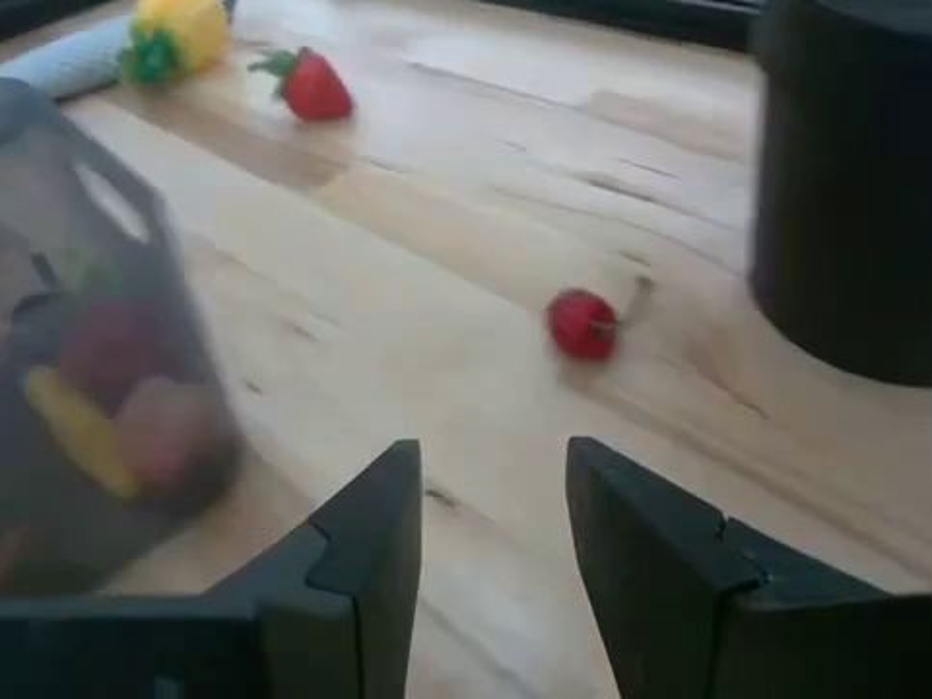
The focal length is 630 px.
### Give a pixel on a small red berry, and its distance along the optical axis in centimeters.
column 583, row 323, 19.3 cm

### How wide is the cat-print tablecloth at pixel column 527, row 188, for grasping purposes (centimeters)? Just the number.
No cat-print tablecloth visible

